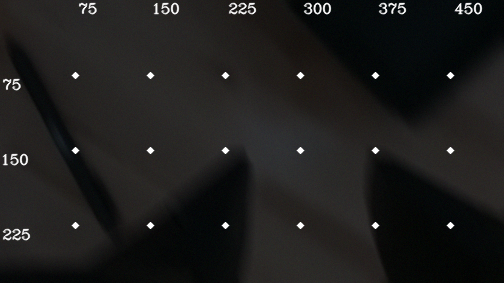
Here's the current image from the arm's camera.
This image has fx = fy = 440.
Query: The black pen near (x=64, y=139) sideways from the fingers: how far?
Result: 14.6 cm to the left.
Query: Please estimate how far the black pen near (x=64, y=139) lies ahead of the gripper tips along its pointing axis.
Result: Roughly 15.4 cm.
